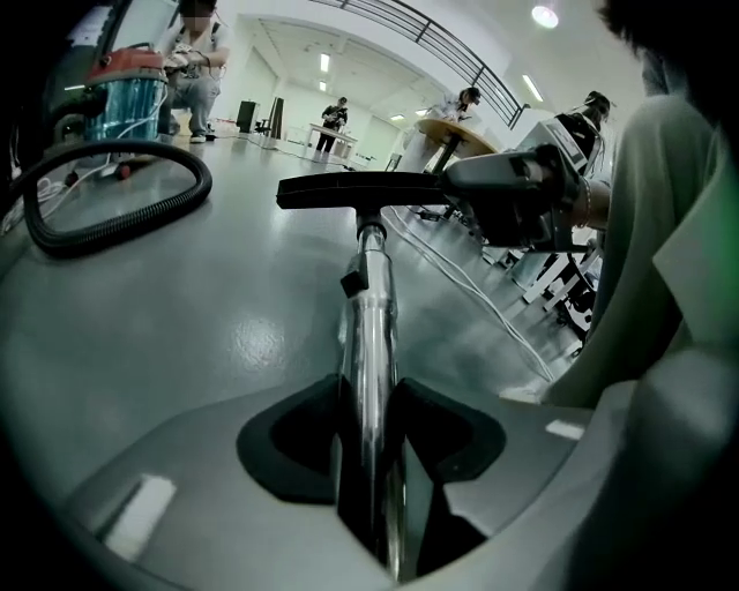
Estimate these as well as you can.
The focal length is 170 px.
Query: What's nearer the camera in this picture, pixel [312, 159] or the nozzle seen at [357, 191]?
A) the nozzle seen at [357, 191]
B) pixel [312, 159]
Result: A
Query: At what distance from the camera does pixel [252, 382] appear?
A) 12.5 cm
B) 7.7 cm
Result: A
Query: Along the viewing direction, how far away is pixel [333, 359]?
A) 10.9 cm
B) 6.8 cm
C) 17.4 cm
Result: C
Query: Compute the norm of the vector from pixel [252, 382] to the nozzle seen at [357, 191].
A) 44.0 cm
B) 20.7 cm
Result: B
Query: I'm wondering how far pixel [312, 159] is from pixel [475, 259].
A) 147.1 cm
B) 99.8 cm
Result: A
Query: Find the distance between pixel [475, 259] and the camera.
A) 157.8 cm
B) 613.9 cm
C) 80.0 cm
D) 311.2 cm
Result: C
